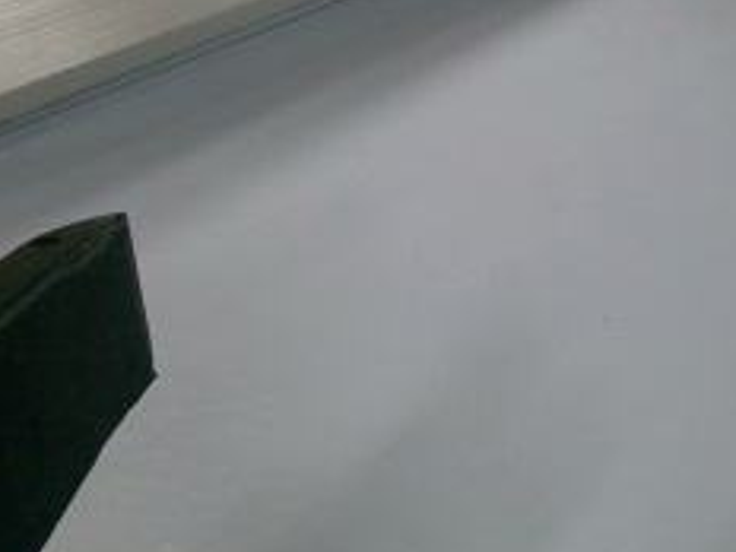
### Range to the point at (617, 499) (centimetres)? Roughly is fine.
about 16 cm

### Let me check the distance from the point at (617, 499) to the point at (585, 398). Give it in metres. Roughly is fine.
about 0.03 m

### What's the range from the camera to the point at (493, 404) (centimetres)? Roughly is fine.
about 17 cm

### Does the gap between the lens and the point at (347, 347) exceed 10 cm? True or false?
true

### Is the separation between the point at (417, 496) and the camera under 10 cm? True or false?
false

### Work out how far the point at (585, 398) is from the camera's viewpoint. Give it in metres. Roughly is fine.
about 0.18 m

